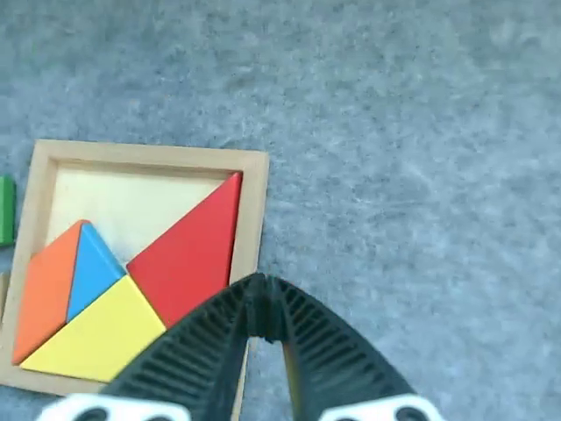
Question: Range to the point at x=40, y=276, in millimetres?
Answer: 188 millimetres

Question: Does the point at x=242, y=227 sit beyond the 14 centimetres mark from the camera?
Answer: yes

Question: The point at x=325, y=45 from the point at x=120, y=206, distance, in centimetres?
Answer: 12.7 centimetres

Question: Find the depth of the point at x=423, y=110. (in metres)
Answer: 0.181 metres

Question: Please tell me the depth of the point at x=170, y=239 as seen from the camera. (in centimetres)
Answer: 18.1 centimetres

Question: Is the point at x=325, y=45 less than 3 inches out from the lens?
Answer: no

